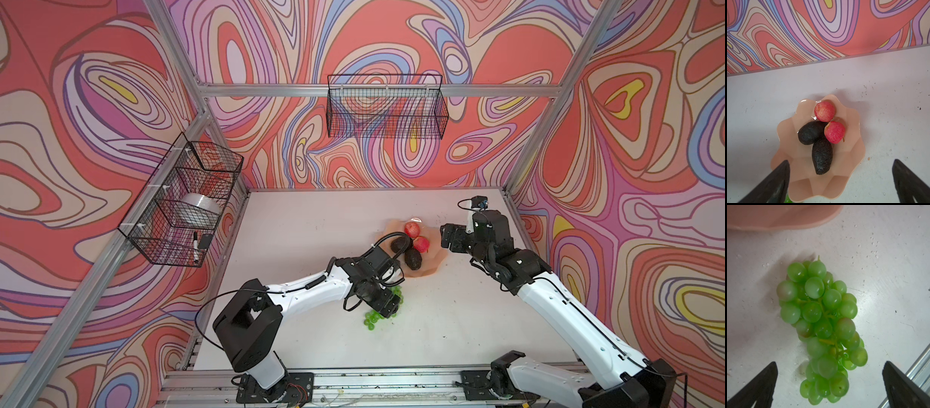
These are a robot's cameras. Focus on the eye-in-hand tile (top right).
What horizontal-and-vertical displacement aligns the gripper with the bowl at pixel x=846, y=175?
Move the gripper 2 cm right and 17 cm down.
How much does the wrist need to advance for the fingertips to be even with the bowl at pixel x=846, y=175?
Still 10 cm.
